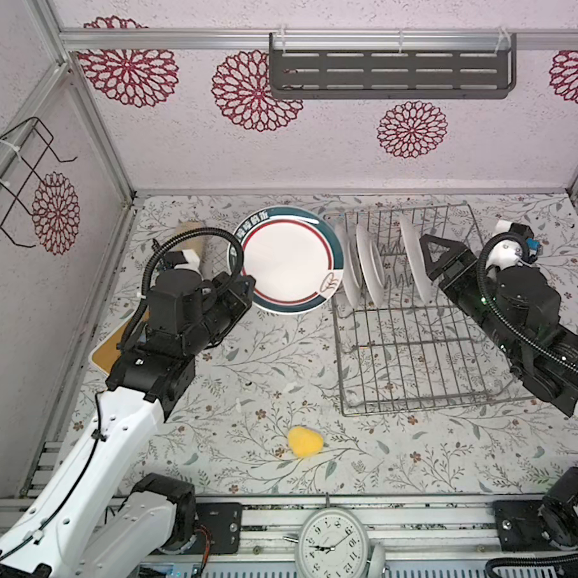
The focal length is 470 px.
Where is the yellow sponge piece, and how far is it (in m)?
(305, 442), 0.828 m
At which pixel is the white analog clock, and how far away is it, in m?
(332, 542), 0.709 m
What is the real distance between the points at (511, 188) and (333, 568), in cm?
97.5
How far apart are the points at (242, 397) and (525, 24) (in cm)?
91.7
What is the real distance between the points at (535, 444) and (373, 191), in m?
0.686
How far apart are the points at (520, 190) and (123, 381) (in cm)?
107.2
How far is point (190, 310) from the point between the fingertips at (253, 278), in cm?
20.4
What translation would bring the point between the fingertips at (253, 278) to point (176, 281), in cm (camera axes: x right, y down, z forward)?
-6.5, -1.3, -19.5
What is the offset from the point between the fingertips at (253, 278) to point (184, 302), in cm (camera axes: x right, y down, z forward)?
-5.1, 1.2, -20.7
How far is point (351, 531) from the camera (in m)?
0.719
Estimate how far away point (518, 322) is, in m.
0.557
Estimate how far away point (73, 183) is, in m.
1.030
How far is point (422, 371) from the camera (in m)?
0.923
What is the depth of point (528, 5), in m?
0.914
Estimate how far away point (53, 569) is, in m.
0.397
